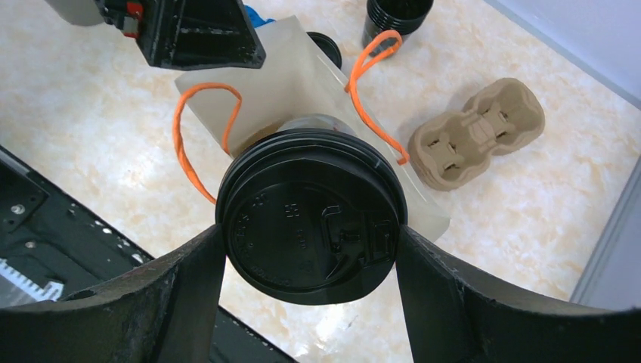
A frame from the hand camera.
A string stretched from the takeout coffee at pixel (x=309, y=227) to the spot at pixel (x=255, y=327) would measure 40.0 cm.
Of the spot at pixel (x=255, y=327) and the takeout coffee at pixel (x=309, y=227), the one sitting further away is the spot at pixel (x=255, y=327).
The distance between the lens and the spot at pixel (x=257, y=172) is 12.9 cm.
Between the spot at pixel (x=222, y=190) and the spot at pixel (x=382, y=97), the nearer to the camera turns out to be the spot at pixel (x=222, y=190).
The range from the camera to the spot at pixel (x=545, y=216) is 55.2 cm.
